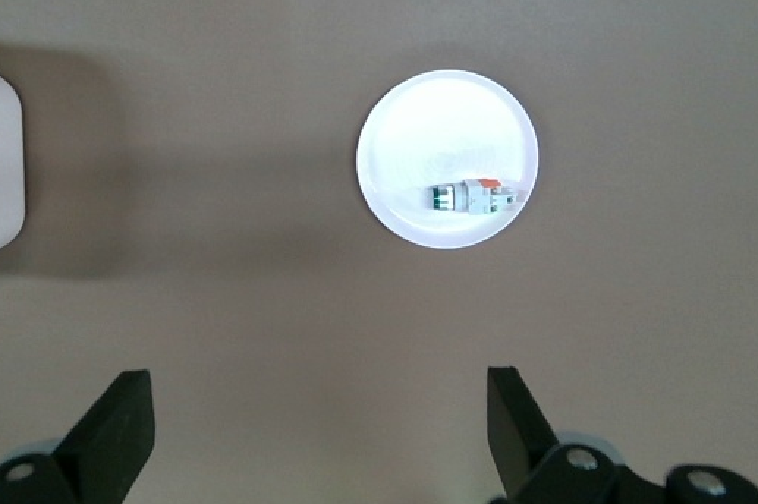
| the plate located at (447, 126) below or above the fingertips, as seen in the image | above |
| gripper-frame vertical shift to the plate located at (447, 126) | up 0.057 m |
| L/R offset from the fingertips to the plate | right 0.107 m |
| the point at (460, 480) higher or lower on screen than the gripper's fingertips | lower |
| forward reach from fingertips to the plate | 0.426 m |
